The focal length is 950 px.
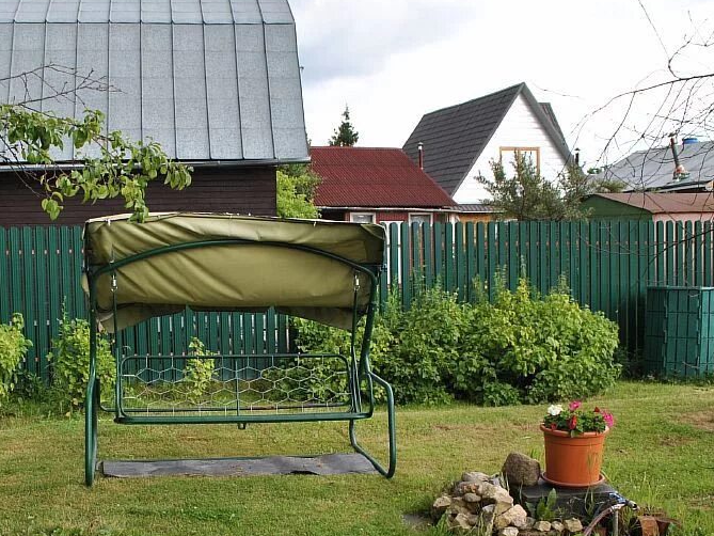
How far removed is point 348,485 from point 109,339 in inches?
194

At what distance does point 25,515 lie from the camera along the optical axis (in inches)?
224

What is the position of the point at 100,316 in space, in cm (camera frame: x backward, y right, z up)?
(-665, -184, -34)

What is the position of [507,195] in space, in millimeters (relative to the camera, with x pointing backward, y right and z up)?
(-22860, 3459, 1656)

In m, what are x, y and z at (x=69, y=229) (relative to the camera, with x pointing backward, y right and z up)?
(-11.23, -3.47, 0.48)

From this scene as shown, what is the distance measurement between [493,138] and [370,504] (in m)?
31.3

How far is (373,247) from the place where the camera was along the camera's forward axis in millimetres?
6426

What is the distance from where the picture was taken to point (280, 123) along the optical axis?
1548cm

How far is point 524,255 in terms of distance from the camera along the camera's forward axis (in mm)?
12930

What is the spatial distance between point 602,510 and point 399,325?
6081mm

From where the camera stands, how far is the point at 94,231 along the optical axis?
5913 millimetres

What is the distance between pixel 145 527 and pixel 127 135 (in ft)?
35.3

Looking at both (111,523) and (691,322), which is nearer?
(111,523)

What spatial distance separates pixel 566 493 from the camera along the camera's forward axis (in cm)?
564

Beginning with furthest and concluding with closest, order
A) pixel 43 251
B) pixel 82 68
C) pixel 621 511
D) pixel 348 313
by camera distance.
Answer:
pixel 82 68 > pixel 43 251 > pixel 348 313 > pixel 621 511

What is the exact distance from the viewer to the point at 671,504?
19.8 ft

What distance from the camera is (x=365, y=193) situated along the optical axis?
106ft

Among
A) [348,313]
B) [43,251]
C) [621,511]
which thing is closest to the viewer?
[621,511]

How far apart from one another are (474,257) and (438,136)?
28.7 metres

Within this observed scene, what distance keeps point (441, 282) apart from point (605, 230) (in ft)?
8.29

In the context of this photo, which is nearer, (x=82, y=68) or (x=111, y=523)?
(x=111, y=523)

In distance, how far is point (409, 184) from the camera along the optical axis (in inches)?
1320

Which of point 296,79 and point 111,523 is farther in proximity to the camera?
point 296,79
